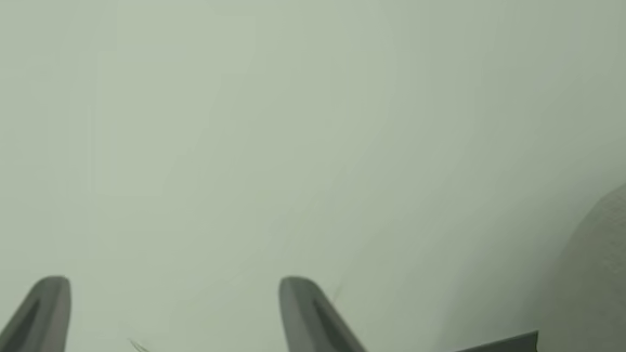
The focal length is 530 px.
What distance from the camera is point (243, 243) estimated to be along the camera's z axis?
606mm

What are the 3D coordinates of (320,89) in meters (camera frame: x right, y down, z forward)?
(0.005, -0.090, 0.581)

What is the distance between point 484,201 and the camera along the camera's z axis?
0.708m

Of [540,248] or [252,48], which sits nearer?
[252,48]

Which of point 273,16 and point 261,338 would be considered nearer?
point 273,16

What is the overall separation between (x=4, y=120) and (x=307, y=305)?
1.589ft

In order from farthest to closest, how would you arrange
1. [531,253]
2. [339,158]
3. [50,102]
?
[531,253] > [339,158] > [50,102]

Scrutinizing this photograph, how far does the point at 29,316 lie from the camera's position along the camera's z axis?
3.14 inches

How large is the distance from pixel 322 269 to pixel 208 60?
0.940ft

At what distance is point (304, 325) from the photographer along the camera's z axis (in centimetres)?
8.8

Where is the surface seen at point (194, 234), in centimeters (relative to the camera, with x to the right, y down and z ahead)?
(-13.1, 6.5, 58.0)

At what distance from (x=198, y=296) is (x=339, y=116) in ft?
0.854

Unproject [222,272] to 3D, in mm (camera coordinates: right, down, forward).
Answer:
(-104, 113, 608)

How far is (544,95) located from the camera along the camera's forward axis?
2.248 ft

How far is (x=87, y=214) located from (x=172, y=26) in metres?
0.214

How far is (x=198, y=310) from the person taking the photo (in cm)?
61.3

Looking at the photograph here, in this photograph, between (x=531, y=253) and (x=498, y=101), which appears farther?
(x=531, y=253)

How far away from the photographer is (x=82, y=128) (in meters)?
0.499

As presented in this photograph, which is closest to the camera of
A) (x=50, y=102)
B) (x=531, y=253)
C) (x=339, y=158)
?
(x=50, y=102)

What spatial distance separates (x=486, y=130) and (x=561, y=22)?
0.136 m

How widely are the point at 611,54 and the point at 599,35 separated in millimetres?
32

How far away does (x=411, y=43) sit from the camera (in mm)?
602

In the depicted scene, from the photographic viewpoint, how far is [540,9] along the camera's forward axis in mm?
644
